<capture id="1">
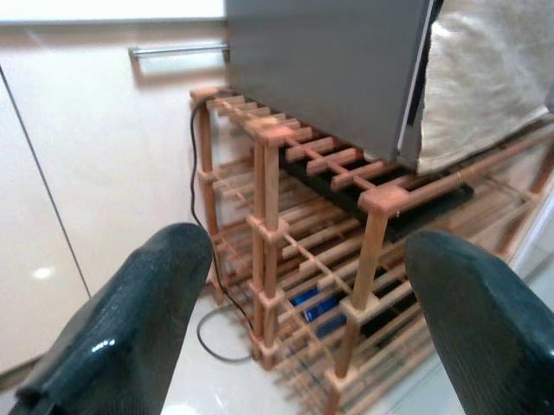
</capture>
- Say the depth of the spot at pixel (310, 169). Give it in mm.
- 484 millimeters
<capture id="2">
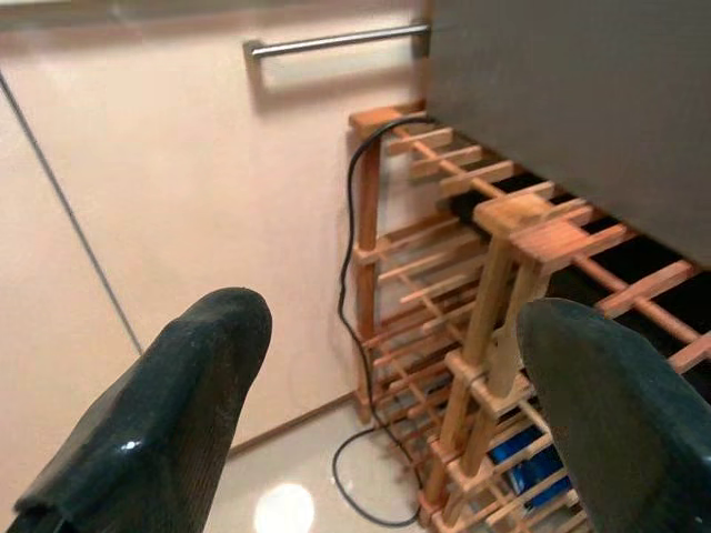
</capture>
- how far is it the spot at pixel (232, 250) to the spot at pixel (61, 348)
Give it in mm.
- 212 millimeters
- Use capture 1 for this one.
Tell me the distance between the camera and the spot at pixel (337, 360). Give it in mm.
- 638 millimeters
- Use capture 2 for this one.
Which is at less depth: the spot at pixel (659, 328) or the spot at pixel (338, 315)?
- the spot at pixel (659, 328)
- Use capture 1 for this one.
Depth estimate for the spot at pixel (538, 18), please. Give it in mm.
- 354 millimeters
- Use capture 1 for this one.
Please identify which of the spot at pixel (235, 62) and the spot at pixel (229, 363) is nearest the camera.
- the spot at pixel (235, 62)
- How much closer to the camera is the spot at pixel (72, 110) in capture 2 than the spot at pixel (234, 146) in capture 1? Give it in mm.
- 423 millimeters
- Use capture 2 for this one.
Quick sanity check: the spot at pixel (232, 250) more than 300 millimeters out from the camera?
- yes
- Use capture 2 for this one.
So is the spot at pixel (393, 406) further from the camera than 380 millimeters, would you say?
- yes
